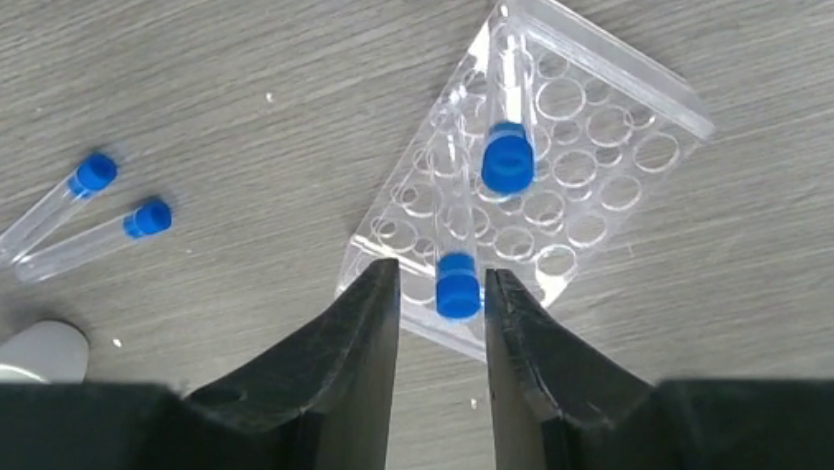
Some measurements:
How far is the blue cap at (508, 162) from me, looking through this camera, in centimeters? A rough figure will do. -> 15 centimeters
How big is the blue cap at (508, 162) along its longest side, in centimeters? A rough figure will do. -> 2 centimeters
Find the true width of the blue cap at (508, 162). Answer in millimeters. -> 12 millimeters
